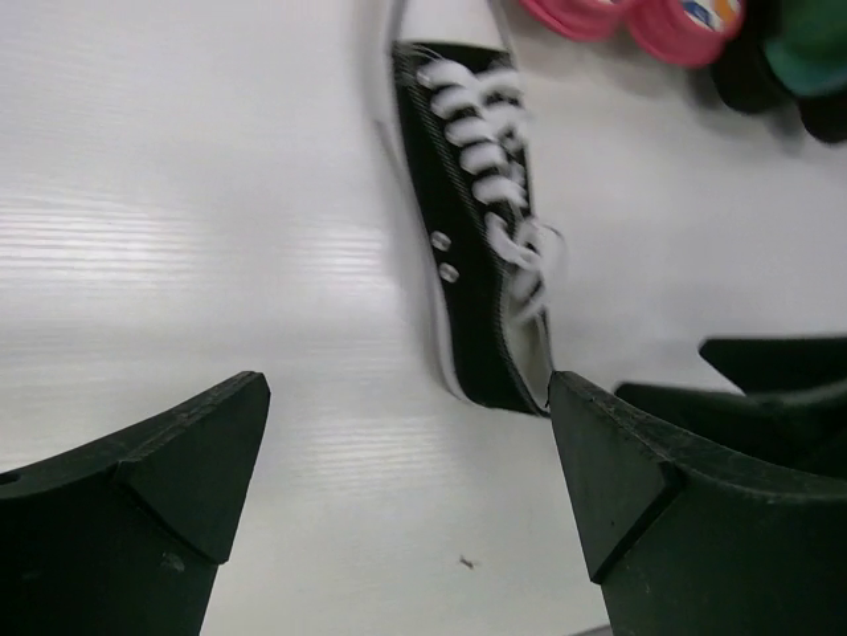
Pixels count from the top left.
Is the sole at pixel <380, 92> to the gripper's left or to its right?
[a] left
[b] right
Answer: [a] left
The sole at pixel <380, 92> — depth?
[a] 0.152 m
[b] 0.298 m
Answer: [b] 0.298 m
